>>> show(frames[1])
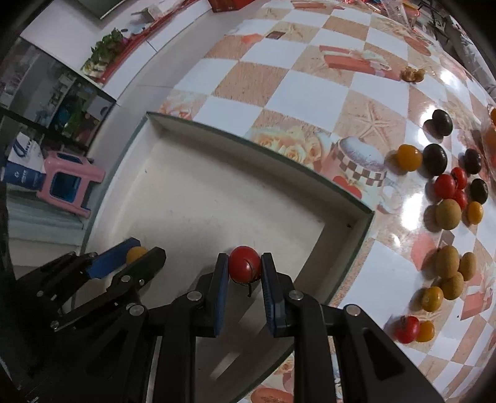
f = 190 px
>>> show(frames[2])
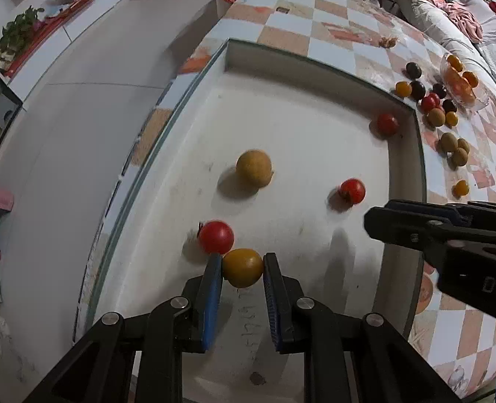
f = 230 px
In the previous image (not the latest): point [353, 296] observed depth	4.5 in
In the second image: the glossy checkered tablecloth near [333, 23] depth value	10.9 in
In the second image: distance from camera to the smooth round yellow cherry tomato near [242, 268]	4.4 in
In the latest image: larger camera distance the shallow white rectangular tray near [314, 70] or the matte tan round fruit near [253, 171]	the shallow white rectangular tray
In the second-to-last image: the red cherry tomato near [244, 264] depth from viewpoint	4.3 in
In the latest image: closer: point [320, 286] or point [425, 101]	point [320, 286]
